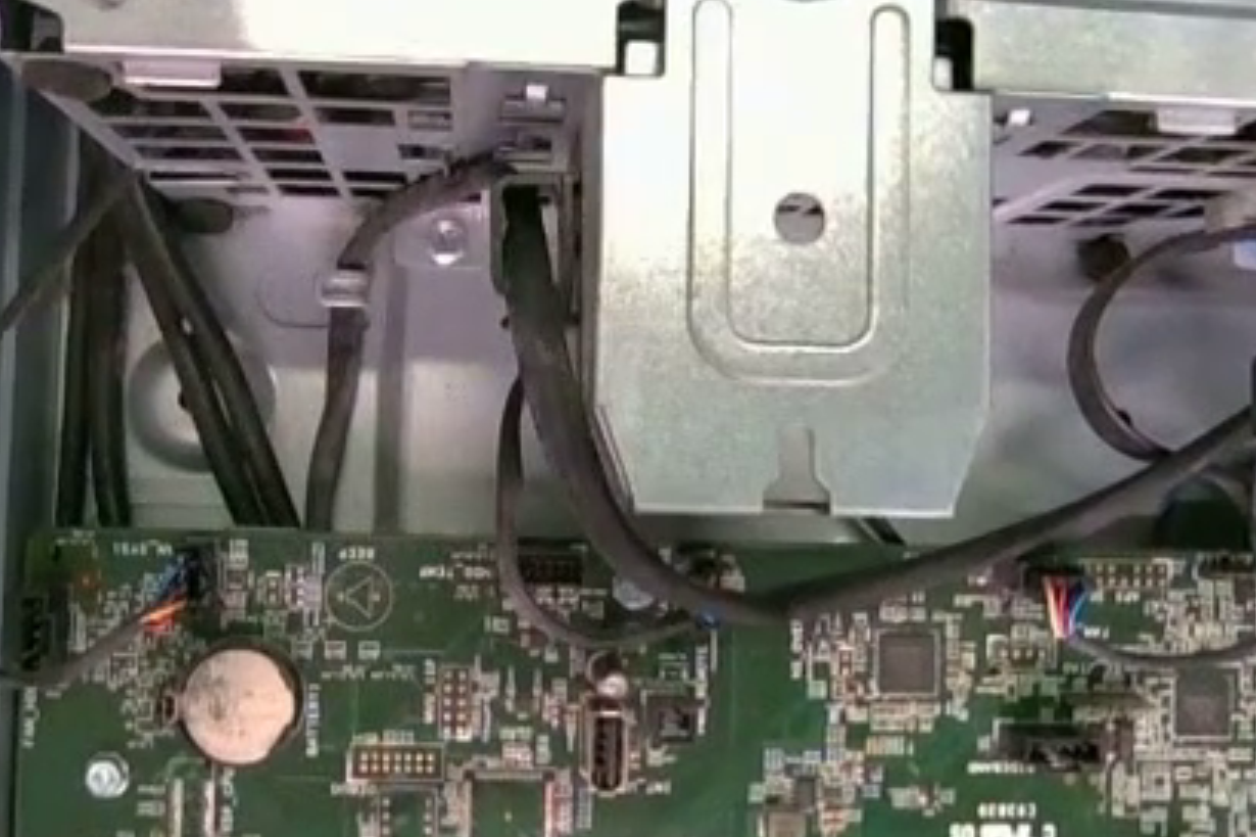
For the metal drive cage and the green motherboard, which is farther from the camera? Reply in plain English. Between the metal drive cage and the green motherboard, the one lying at greater depth is the green motherboard.
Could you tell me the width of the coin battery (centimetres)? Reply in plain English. The real width of the coin battery is roughly 2.1 cm.
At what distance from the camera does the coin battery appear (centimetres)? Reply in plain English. The distance from the camera to the coin battery is 21.4 cm.
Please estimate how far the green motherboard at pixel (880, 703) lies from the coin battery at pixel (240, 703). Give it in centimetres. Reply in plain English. Taking depth into account, the green motherboard and the coin battery are 11.7 cm apart.
